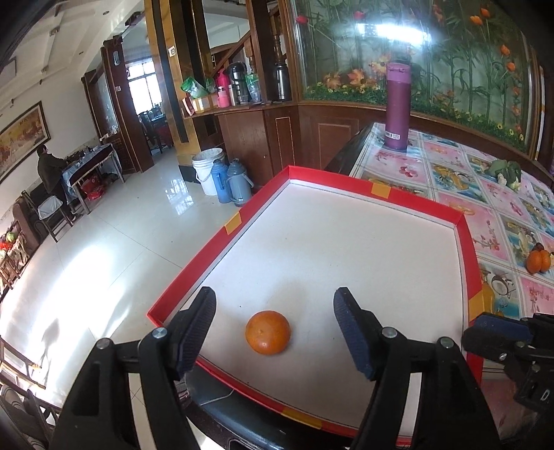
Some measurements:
true distance the bench seen at (x=450, y=166) to the red-rimmed tray seen at (x=374, y=192) = 0.315 metres
depth at the point at (x=241, y=216) = 0.224 metres
distance camera to the orange seen at (x=267, y=332) = 0.126 metres
the bench seen at (x=450, y=166) depth = 0.352 metres
the purple flask seen at (x=397, y=106) depth (from camera) = 0.363 metres
camera range to the red-rimmed tray seen at (x=374, y=192) = 0.251 metres
the point at (x=143, y=122) distance to camera = 3.041 metres
the orange seen at (x=267, y=332) ↔ the point at (x=410, y=155) distance = 0.487 metres
